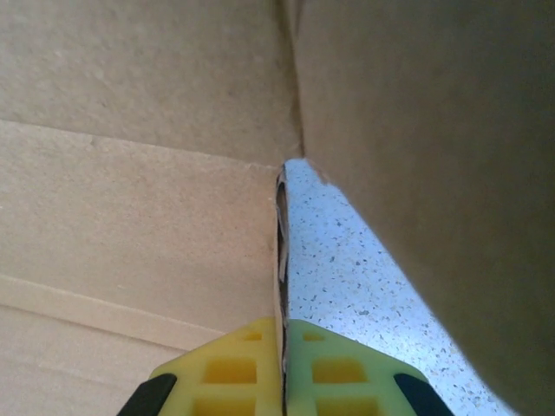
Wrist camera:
The distance between the lens and the spot at pixel (x=125, y=390) is 22.5 cm.
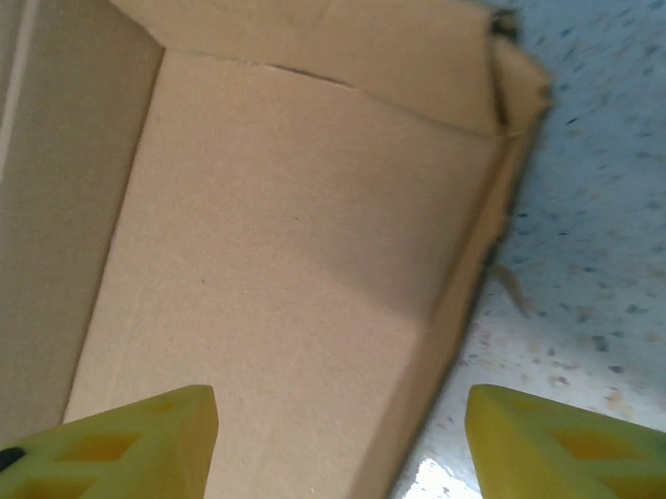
The distance between the lens and the spot at pixel (x=547, y=350) is 11.9 cm.
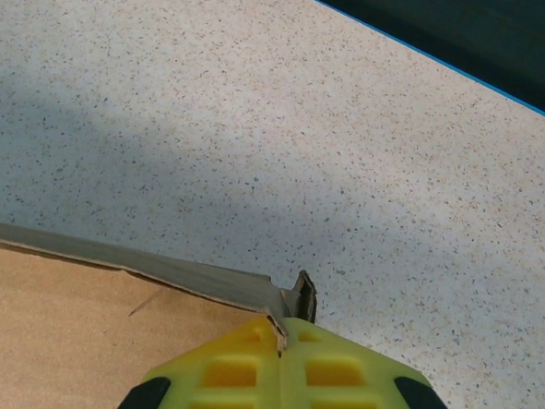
The distance between the lens and the spot at pixel (x=207, y=207) is 30.9 cm.
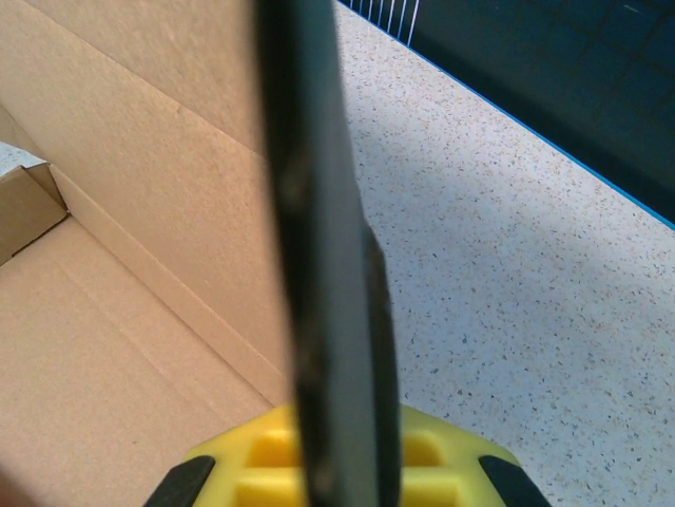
The distance between the lens and the spot at pixel (x=383, y=85) is 44.0 cm.
